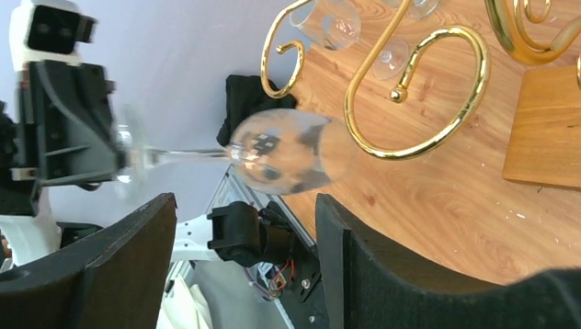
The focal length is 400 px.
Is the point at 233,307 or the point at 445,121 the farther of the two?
the point at 233,307

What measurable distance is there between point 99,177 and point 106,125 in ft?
0.129

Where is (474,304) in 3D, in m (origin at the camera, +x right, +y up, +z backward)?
(0.020, -0.015, -0.045)

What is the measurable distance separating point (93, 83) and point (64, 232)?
0.576 meters

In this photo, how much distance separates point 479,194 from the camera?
462 mm

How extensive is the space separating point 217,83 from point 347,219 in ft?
2.460

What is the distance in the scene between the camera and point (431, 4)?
58.2 cm

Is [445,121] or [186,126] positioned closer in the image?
[445,121]

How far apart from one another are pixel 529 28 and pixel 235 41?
0.516m

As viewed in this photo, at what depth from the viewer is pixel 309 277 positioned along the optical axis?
2.064ft

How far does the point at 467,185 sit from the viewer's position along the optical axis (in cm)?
47.4

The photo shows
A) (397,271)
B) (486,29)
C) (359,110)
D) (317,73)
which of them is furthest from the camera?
(317,73)

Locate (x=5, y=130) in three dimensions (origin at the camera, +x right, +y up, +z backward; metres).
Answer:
(-0.264, 0.032, -0.343)

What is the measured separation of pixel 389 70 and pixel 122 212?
0.639 metres

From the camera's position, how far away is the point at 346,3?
0.559m

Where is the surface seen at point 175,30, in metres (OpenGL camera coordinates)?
(-0.221, 0.256, -0.732)

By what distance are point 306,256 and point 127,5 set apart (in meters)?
0.537

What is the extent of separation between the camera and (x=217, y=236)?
58.7cm

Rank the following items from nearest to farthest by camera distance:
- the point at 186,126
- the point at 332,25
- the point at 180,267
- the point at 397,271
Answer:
the point at 397,271
the point at 332,25
the point at 186,126
the point at 180,267

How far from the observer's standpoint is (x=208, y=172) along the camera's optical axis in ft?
3.011

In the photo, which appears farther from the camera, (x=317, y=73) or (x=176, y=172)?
(x=176, y=172)

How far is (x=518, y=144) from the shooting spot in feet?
1.385

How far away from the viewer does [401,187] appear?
546 millimetres
